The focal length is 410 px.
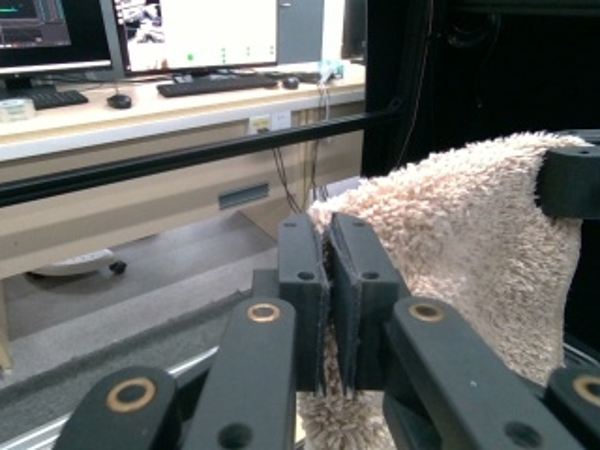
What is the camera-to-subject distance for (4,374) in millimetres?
1234

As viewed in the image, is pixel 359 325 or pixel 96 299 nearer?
pixel 359 325

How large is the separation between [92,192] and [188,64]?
65.3 cm

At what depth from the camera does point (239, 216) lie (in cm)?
216.8

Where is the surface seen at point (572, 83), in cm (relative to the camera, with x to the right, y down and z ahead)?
(72.8, -37.9, 111.8)

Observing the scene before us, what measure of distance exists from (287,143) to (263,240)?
905 mm

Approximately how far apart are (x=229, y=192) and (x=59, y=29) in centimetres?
77.0

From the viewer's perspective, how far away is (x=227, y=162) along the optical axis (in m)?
1.442

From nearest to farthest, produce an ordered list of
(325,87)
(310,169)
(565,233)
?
(565,233) → (325,87) → (310,169)

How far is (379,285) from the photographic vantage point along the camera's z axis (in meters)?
0.077

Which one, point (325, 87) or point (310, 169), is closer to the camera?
point (325, 87)

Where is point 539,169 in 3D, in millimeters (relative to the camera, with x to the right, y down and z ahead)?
(84, -20, 147)

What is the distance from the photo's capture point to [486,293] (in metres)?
0.165

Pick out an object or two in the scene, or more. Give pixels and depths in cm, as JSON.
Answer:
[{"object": "keyboard", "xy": [214, 85], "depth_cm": 146.6}]

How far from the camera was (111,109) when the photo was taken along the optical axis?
119.9 centimetres

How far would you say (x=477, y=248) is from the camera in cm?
15.1

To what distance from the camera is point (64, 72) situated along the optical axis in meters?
1.350

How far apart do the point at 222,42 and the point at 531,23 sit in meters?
1.056
